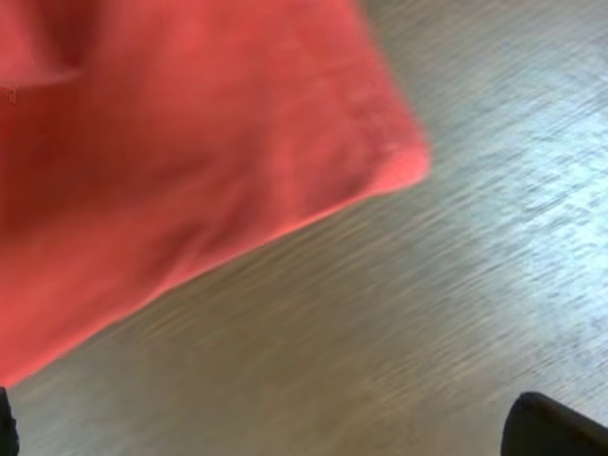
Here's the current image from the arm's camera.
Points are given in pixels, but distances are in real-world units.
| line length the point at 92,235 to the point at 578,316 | 6.3 in |
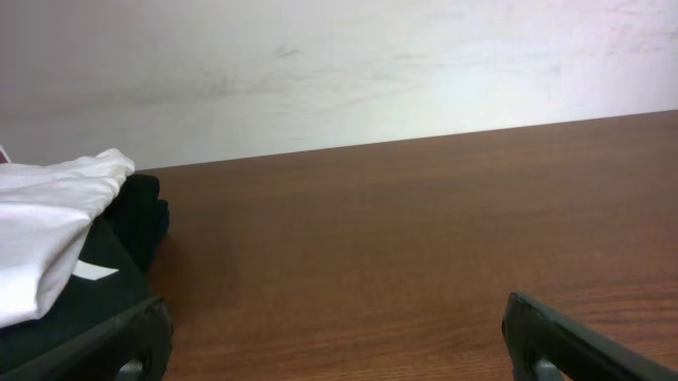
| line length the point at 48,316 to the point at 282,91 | 17.3 in |
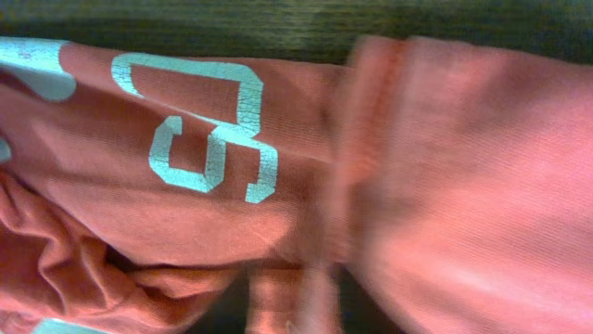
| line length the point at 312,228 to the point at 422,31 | 3.1 in |
